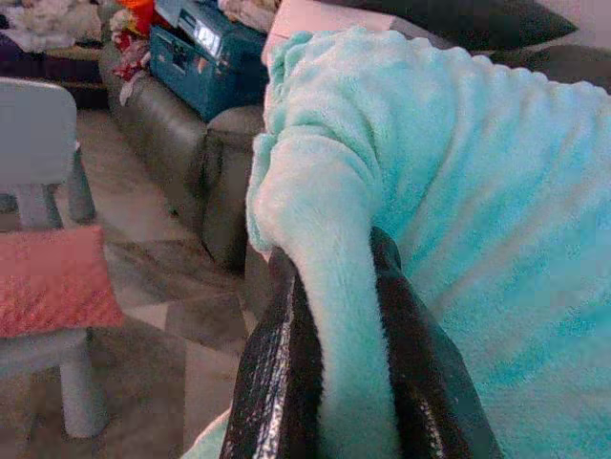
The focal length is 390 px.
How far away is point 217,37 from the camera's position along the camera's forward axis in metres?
1.006

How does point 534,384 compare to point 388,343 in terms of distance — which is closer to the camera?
point 388,343

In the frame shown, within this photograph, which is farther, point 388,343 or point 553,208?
point 553,208

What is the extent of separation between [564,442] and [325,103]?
0.095 metres

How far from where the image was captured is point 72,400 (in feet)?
2.441

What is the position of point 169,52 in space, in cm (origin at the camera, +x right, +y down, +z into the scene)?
(-43.9, -55.8, 122.5)

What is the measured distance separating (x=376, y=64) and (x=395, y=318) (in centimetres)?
7.9

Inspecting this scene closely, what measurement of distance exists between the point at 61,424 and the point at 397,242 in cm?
97.6

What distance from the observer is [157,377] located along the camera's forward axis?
3.008 feet

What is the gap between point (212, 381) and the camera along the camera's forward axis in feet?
3.084

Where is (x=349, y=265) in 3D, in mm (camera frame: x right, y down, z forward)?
(7, 6, 63)

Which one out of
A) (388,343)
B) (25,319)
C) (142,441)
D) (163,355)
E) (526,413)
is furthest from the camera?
(163,355)

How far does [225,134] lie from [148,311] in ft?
1.699

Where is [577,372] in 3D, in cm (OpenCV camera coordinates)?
(6.1, 3.3, 8.8)

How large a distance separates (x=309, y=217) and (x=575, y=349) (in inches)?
2.87

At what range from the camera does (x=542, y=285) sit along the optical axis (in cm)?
9.9

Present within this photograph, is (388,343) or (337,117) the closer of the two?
(388,343)

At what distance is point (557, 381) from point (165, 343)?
3.353ft

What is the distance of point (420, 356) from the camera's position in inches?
2.32

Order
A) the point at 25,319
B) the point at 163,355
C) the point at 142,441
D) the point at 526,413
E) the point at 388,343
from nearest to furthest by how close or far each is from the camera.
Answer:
the point at 388,343 < the point at 526,413 < the point at 25,319 < the point at 142,441 < the point at 163,355

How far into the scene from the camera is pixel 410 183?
10.6 cm

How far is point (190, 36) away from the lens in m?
1.127

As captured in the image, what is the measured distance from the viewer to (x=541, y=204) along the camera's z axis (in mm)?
108
